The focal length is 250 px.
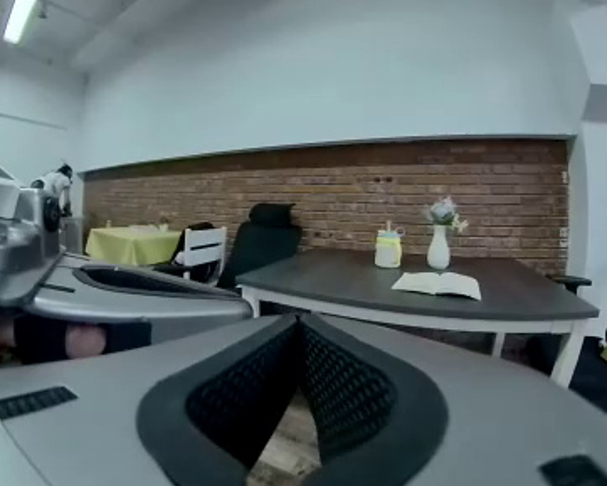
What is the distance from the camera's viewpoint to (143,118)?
2158 millimetres

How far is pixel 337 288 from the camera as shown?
0.917 m

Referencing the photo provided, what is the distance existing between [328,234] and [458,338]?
3.370 feet

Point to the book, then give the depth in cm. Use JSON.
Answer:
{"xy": [436, 285], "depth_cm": 87.2}

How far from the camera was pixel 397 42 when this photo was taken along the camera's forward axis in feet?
3.914

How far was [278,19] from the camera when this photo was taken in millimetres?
1464

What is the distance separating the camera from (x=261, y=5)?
1.504 m

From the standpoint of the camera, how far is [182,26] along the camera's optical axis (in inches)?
73.28

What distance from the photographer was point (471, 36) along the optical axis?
1020mm

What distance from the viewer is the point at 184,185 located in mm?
2146

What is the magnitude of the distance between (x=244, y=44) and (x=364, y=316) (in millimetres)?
2070

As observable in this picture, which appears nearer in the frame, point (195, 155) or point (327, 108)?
point (327, 108)

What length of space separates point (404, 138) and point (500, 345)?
4.368 ft

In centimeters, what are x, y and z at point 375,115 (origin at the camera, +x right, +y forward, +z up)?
(42.8, 132.3, 73.1)

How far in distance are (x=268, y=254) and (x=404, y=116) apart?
112.6 cm

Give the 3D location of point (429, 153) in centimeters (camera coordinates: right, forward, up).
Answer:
(75.7, 135.7, 50.6)

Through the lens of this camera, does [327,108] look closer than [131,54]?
Yes

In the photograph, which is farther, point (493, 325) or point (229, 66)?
point (229, 66)
